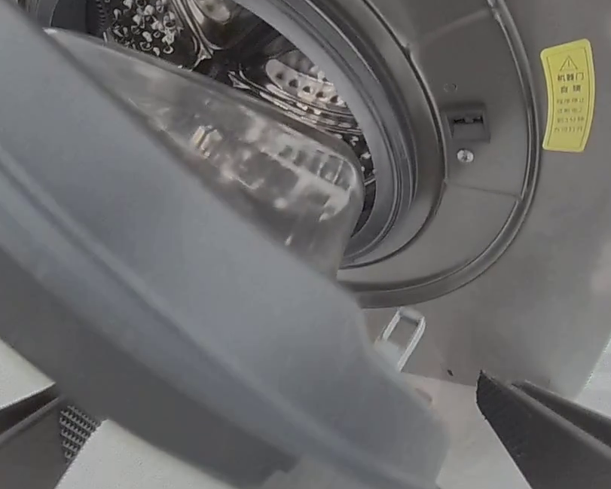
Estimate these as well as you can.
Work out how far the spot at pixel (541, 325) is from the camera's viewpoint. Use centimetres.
About 30.2 cm

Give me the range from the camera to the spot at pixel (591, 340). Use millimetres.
About 298 mm

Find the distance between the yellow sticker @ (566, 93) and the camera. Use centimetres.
About 13.2 cm

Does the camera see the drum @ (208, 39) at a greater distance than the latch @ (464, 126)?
Yes

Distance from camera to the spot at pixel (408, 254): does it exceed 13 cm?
Yes

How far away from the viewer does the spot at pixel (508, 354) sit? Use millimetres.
About 378 mm

